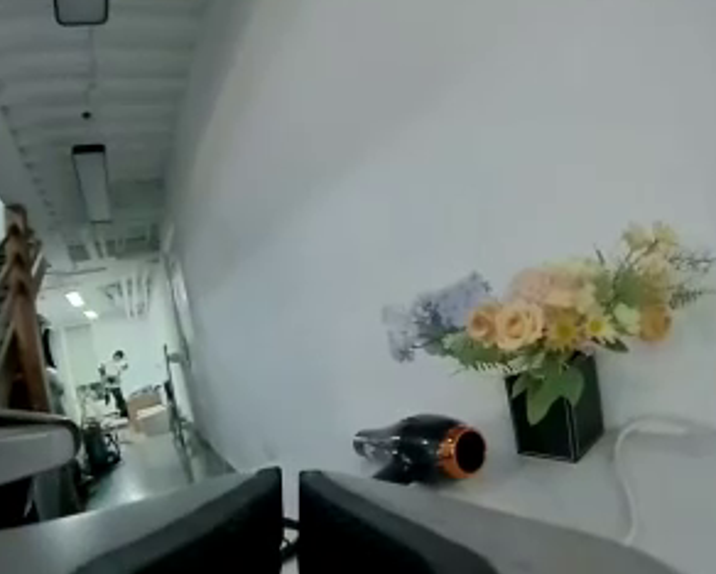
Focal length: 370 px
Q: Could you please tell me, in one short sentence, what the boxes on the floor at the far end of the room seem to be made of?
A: They seem to be made of cardboard.
Q: Ranking the surface at x=248, y=489 and the dryer at x=422, y=447 by distance from the camera, which comes out farther?
A: It would be the dryer at x=422, y=447.
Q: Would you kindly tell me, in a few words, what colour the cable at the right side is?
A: It is white.
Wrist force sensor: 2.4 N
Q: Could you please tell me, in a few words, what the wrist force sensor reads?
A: 2.4 N
Q: Distance of the surface at x=339, y=290 from the lens?
A: 100.2 centimetres or so.
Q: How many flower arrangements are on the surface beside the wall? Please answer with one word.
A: One
